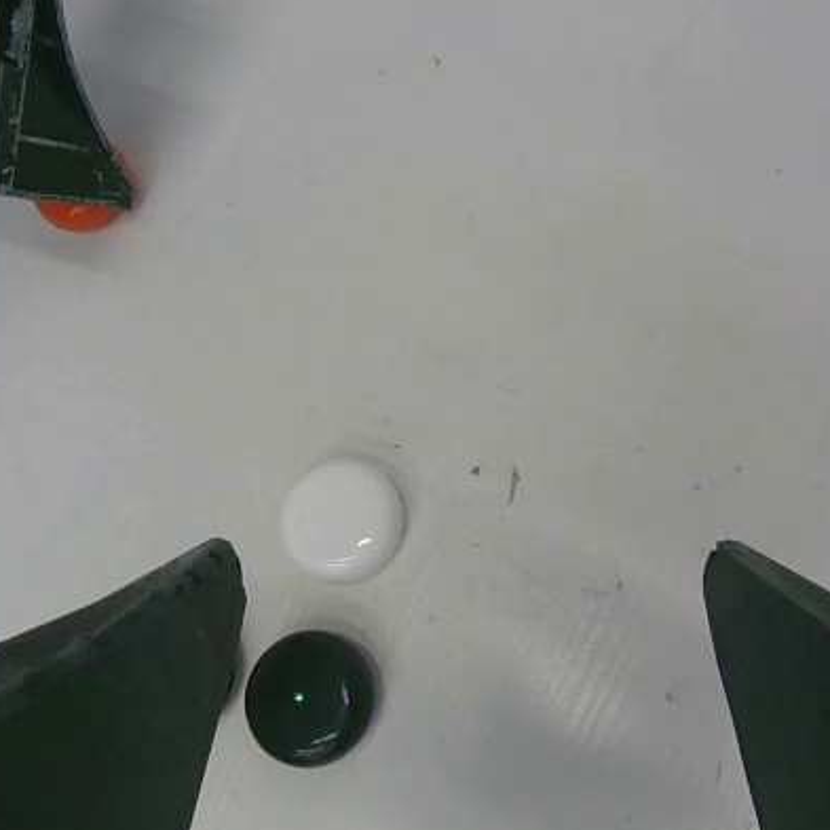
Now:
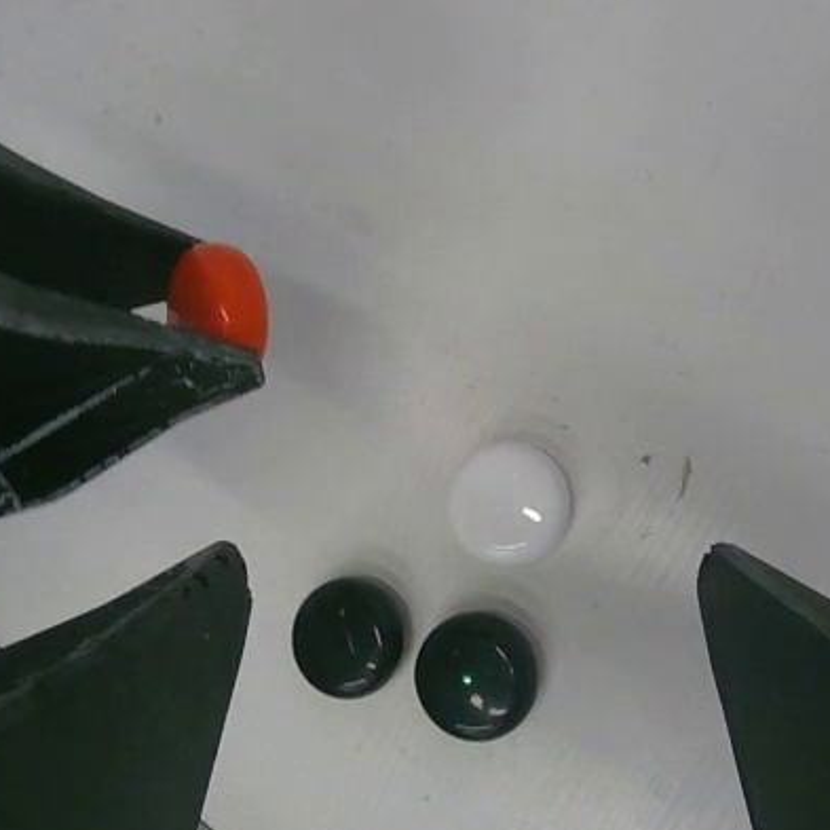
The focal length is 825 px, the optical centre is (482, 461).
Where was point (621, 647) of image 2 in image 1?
[459, 657]
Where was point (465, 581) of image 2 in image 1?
[299, 599]
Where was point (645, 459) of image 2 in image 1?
[474, 470]
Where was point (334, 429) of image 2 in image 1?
[167, 465]
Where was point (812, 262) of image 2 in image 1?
[617, 287]
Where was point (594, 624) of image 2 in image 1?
[431, 636]
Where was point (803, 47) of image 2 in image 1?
[598, 113]
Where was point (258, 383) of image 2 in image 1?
moved
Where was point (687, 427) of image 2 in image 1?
[513, 438]
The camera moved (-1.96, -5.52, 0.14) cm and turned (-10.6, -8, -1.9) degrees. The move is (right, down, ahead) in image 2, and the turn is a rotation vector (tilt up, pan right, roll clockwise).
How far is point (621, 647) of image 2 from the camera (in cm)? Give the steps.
In image 1: (459, 657)
Lens distortion: small
Without the rotation = (459, 657) rotated by (10.6, 8, 1.9) degrees = (570, 502)
Shift in y = 502 - 647 = -145 px
Pixels from centre = 502 - 461 = 41 px
Depth = (focal length · move down - pixels from centre · move ahead) / shift = (825 · (-5.52) - 41 · 0.14) / (-145) = (-4554 - 5.74) / (-145) = -4559.74 / (-145) = 31.4 cm
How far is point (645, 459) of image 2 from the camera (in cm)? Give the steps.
In image 1: (474, 470)
Lens distortion: small
Without the rotation = (474, 470) rotated by (10.6, 8, 1.9) degrees = (593, 317)
Shift in y = 317 - 459 = -142 px
Pixels from centre = 317 - 461 = -144 px
Depth = (focal length · move down - pixels from centre · move ahead) / shift = (825 · (-5.52) - (-144) · 0.14) / (-142) = (-4554 - (-20.16)) / (-142) = -4533.84 / (-142) = 31.9 cm
